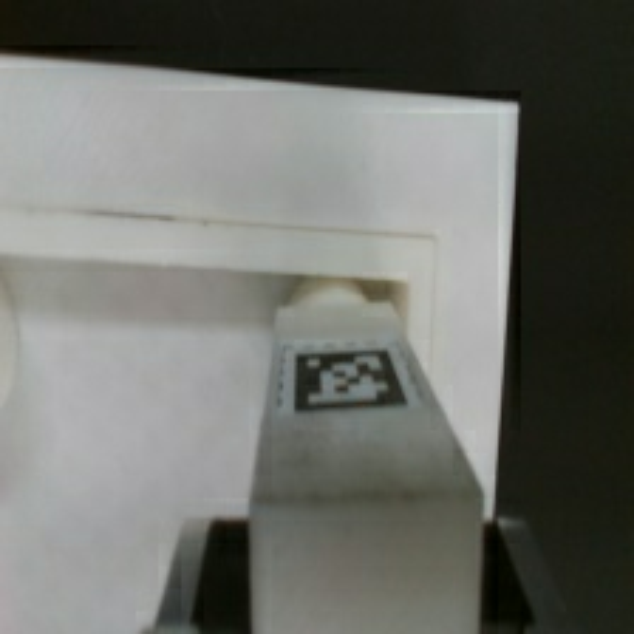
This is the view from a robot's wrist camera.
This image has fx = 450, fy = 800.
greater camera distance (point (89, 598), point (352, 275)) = Point (89, 598).
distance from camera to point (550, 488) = 6 inches.
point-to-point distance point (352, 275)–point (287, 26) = 2 inches.
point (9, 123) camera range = 4 inches.
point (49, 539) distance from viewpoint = 6 inches.
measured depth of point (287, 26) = 5 inches.
